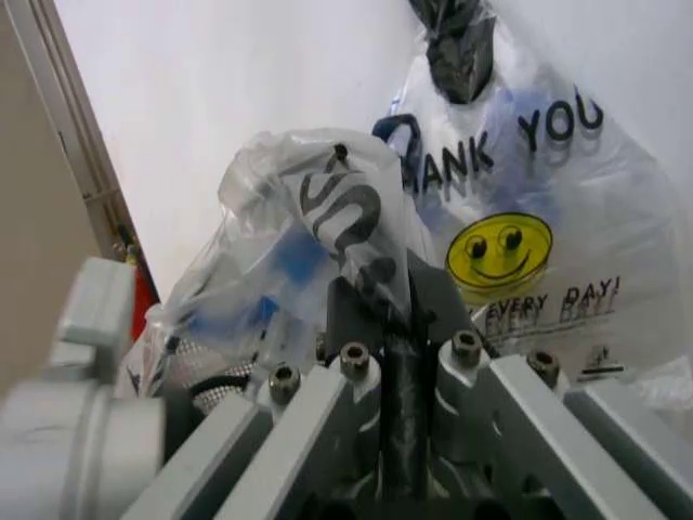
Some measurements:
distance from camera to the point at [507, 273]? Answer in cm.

38.3 cm

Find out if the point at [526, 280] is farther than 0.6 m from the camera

no

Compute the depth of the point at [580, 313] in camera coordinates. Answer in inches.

14.7 in

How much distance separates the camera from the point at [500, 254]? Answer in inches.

15.0 in

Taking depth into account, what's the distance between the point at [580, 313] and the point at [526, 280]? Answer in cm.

6.2 cm

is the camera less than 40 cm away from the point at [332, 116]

no

